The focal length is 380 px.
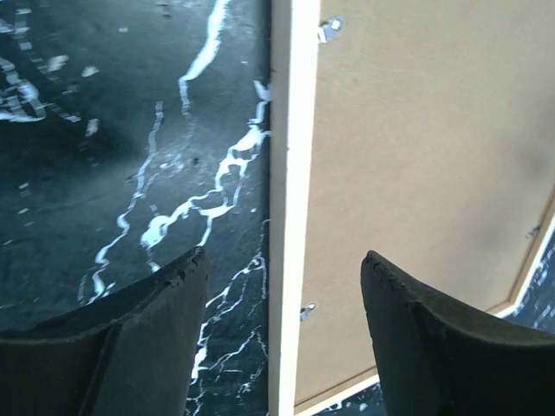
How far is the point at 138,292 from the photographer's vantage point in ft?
0.322

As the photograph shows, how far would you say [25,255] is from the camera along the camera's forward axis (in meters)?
0.182

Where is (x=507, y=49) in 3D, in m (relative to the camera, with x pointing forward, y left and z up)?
(0.250, -0.158, 0.109)

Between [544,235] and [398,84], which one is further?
[544,235]

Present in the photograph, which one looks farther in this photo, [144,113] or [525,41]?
[525,41]

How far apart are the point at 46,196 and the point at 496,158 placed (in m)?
0.317

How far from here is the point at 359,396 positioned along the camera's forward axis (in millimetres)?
411

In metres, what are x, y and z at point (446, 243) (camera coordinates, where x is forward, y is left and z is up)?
(0.326, -0.150, -0.031)

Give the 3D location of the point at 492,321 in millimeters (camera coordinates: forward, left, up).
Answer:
(77, -46, -24)

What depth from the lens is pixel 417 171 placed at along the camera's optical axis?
264mm

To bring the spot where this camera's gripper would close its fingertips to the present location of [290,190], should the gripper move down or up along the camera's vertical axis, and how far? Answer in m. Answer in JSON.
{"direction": "up", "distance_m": 0.029}

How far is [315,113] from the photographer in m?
0.205

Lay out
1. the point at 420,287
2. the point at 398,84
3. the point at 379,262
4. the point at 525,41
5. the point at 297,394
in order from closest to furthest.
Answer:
the point at 420,287 < the point at 379,262 < the point at 398,84 < the point at 525,41 < the point at 297,394

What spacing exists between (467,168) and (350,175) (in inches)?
4.62

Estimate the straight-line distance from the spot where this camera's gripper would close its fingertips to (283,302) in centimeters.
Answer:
11.1

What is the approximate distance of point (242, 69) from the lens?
7.38 inches

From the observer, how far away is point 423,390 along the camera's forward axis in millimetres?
81

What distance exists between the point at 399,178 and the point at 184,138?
15.0 cm

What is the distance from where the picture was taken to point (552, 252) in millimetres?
478

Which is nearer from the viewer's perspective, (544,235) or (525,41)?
(525,41)

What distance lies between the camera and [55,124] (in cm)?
16.3

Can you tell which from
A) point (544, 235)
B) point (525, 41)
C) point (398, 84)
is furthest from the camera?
point (544, 235)

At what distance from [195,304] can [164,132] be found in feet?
0.303

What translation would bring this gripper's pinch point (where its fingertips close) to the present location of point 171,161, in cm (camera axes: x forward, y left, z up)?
(4.4, 5.7, 4.3)

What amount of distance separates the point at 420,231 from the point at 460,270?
0.099 m

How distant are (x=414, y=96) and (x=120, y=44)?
0.551ft

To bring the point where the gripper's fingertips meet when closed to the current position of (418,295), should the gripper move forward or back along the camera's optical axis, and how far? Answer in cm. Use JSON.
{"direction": "back", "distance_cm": 5.4}
